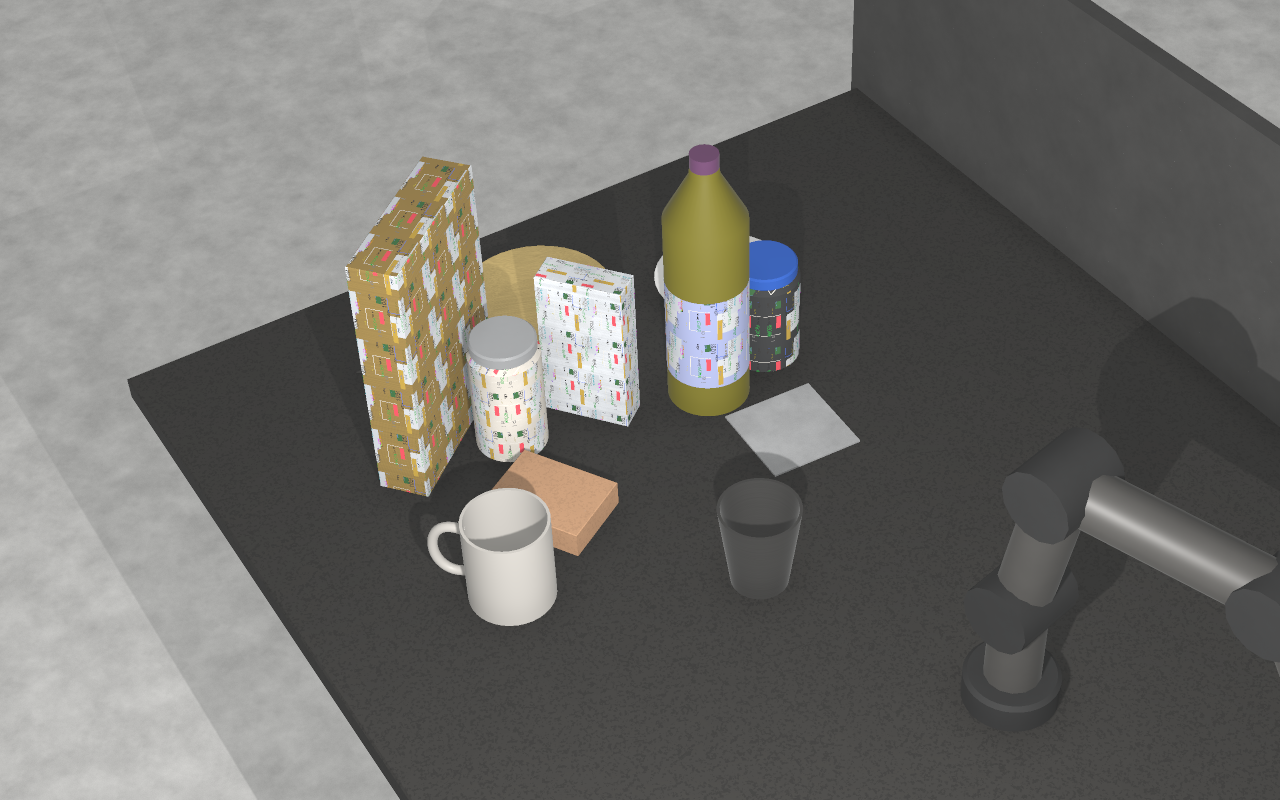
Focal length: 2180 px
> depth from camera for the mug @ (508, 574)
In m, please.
2.05
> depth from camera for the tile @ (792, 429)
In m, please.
2.28
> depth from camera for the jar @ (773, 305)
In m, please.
2.28
